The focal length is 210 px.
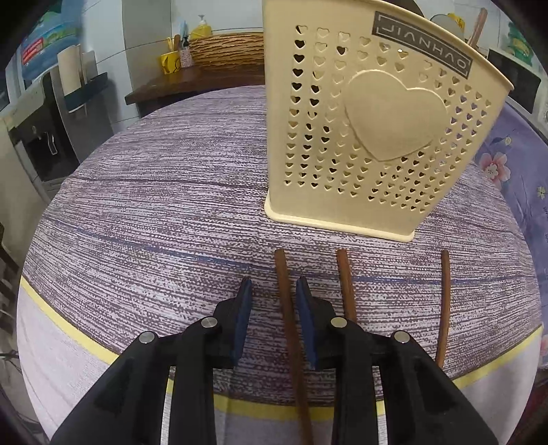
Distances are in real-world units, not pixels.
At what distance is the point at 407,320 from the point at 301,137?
137 millimetres

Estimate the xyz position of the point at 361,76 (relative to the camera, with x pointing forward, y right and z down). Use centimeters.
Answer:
(6.8, 3.8, -6.7)

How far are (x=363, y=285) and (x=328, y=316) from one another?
66 mm

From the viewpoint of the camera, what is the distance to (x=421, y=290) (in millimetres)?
129

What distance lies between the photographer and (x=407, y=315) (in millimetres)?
118

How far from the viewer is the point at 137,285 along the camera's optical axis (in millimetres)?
124

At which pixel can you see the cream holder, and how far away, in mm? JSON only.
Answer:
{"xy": [376, 136], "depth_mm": 91}

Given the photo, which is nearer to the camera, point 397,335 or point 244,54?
point 397,335

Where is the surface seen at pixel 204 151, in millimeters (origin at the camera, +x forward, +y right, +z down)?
(218, -79, -88)

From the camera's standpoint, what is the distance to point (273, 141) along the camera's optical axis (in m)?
0.110

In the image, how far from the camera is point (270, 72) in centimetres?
7.6

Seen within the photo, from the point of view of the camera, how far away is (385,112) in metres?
0.079

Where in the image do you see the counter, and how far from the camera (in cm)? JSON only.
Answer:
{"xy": [154, 212], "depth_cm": 16.2}

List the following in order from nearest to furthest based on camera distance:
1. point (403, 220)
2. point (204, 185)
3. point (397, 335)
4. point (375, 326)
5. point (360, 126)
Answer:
1. point (397, 335)
2. point (360, 126)
3. point (375, 326)
4. point (403, 220)
5. point (204, 185)

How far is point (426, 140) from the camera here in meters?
0.083

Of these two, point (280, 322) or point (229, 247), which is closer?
point (280, 322)

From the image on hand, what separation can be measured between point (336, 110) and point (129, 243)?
0.174 metres

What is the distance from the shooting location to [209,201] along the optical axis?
6.79 inches

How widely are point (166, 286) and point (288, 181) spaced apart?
109 mm
